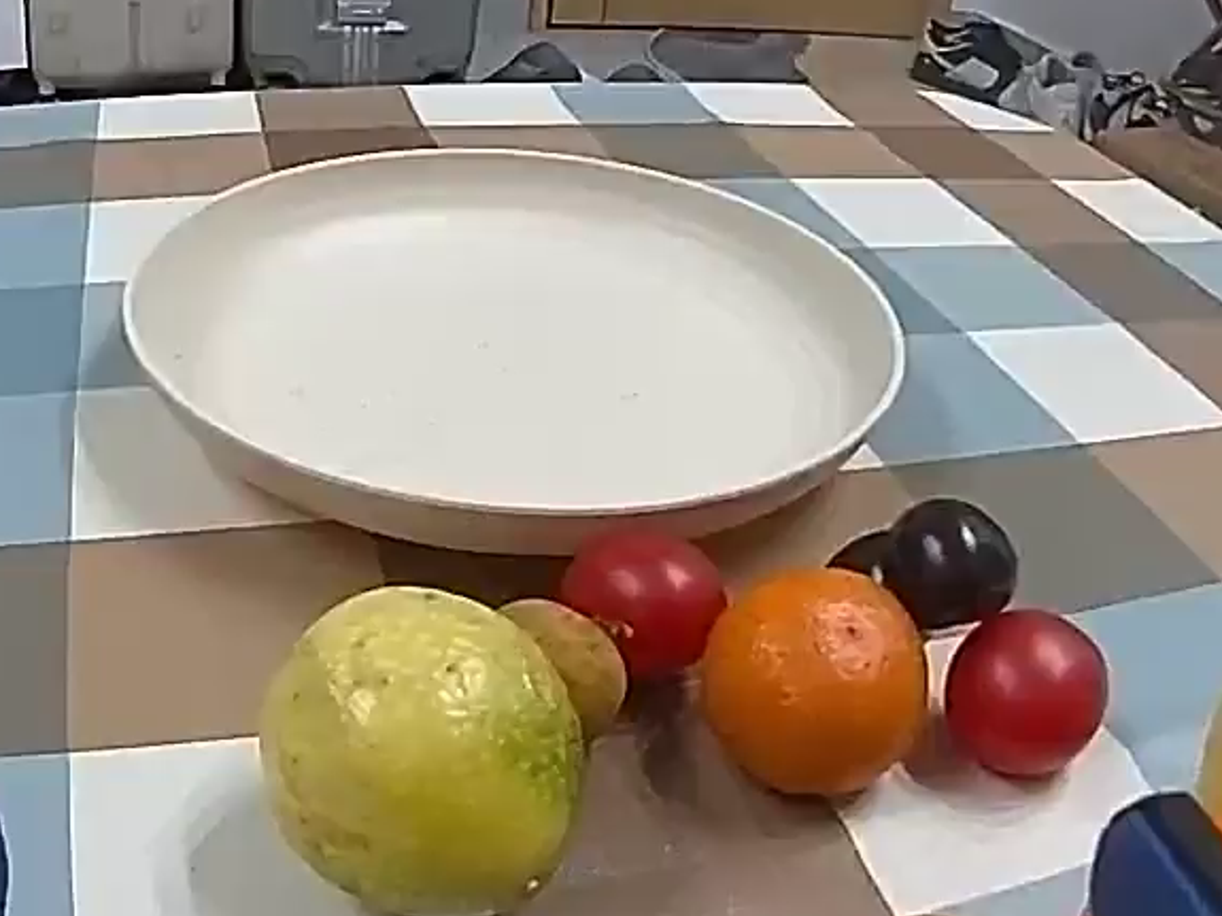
To grasp the partly hidden yellow fruit at (423,747), what opening width is needed? Reply in plain English.

A grasp on the partly hidden yellow fruit at (423,747) requires a jaw opening of about 5.4 cm.

Which is farther from the spot the photo was taken from, the white plate at (423,343) or the red fruit at (1025,679)? Reply in plain English.

Seen from the camera, of the white plate at (423,343) and the red fruit at (1025,679) the further one is the white plate.

distance from camera to the partly hidden yellow fruit at (423,747)? Reply in plain English.

In this image, the depth of the partly hidden yellow fruit at (423,747) is roughly 19.7 cm.

